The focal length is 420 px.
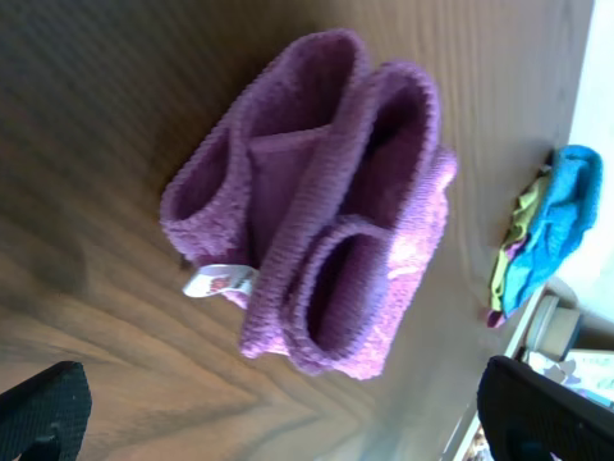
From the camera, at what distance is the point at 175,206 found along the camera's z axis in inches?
4.70

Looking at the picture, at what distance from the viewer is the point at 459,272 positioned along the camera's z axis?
44.1 centimetres

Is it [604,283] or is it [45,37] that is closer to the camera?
[45,37]

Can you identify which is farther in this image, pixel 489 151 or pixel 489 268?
pixel 489 268

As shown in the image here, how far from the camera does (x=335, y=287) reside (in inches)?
4.53

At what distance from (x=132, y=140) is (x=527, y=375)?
0.108m

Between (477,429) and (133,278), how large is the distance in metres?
1.232

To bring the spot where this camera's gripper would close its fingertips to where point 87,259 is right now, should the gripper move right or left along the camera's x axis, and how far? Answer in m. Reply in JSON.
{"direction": "left", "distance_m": 0.053}

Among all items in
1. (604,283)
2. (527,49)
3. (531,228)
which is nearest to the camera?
(527,49)

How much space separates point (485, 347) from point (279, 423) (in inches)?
25.34

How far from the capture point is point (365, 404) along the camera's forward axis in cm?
35.3

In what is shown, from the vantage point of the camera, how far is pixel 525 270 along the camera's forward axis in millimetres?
604

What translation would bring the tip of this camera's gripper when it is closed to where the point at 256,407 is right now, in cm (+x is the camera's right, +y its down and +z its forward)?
(-1.9, 5.8, 11.9)

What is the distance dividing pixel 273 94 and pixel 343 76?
22 millimetres

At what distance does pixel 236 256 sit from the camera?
125 millimetres

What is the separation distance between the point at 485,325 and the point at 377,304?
651 mm

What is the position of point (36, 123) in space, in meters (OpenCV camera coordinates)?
(-0.062, -0.025, 0.090)

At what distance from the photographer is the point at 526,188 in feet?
1.829

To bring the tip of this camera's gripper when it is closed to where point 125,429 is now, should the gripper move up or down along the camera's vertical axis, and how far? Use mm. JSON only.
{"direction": "down", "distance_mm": 38}

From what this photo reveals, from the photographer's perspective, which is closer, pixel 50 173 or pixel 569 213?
pixel 50 173

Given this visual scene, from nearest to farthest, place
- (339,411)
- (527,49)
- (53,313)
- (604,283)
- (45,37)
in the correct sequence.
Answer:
(45,37) → (53,313) → (339,411) → (527,49) → (604,283)

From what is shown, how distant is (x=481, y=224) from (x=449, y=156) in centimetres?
29.1

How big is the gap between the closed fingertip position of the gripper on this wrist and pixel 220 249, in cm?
4.3

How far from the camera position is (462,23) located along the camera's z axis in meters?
0.243

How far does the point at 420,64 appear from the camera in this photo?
222 millimetres

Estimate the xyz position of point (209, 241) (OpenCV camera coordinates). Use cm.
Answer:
(-2.9, 0.3, 11.9)

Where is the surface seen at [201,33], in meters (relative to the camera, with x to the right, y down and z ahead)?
(-0.030, -0.056, 0.116)
